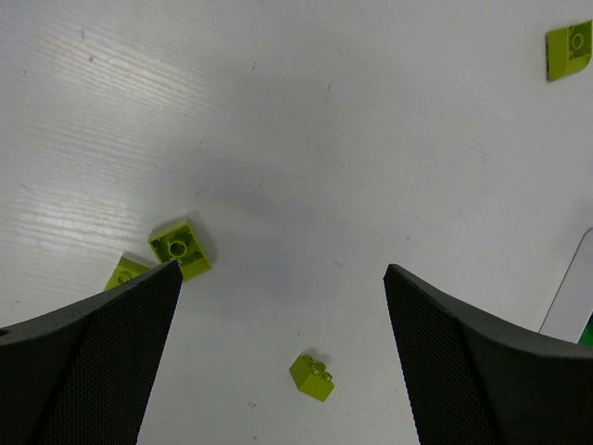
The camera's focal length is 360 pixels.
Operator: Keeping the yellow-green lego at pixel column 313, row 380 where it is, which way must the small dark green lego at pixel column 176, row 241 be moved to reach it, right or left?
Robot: right
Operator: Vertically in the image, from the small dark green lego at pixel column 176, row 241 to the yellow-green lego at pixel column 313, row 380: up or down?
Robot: down
